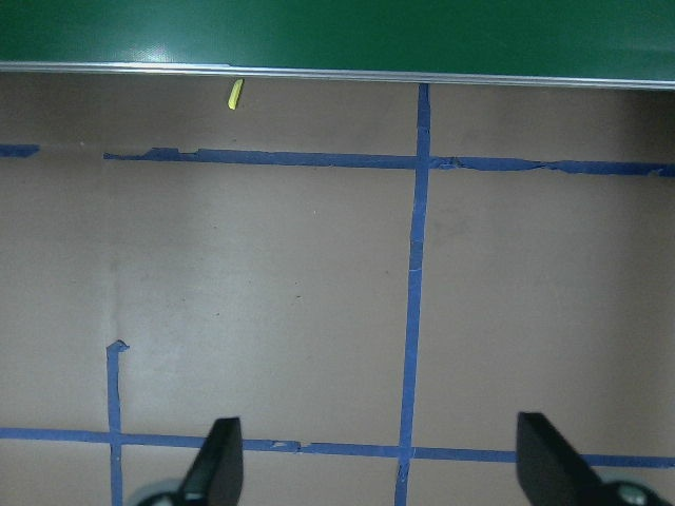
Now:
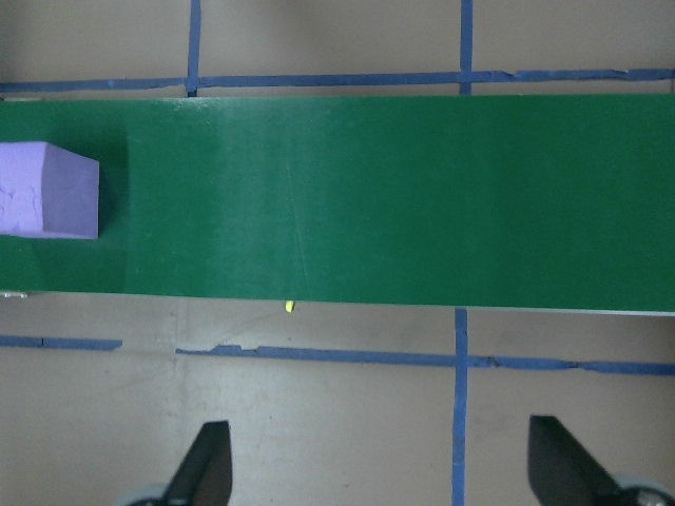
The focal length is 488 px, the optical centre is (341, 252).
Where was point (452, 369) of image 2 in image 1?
[413, 171]
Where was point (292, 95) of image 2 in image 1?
out of view
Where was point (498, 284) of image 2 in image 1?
[468, 43]
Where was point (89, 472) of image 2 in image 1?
[13, 294]
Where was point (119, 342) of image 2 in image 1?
[36, 146]
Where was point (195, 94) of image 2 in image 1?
out of view
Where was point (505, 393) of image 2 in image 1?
[467, 196]
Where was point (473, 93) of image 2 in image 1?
out of view
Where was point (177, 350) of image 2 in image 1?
[105, 155]
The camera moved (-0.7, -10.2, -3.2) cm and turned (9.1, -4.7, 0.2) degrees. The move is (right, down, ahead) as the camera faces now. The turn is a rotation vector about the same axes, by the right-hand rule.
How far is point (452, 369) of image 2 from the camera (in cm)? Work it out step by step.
Match in image 1: (413, 171)
Lens distortion: small
With the camera's turn undone = (413, 171) rotated by (-9.1, 4.7, -0.2) degrees = (453, 248)
Shift in y = 248 - 369 = -121 px
Pixels from centre = 248 - 252 = -4 px
Depth = (focal length × move down - pixels from centre × move ahead) / shift = (488 × (-10.2) - (-4) × (-3.2)) / (-121) = (-4977.6 - 12.8) / (-121) = -4990.4 / (-121) = 41.2 cm
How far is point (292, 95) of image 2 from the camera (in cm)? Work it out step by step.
Match in image 1: out of view, so can't triangulate
Estimated depth ≈ 43.2 cm
